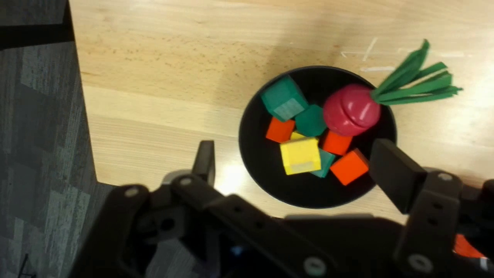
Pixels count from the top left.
**Question:** Ignore everything else; how wide is the red-orange block at <349, 168>?
**Answer:** 4.1 centimetres.

**Question:** would the yellow block at <301, 156> be more than 2 centimetres across
**Answer:** Yes.

**Question:** Find the true width of the green block at <283, 99>.
**Answer:** 3.9 centimetres.

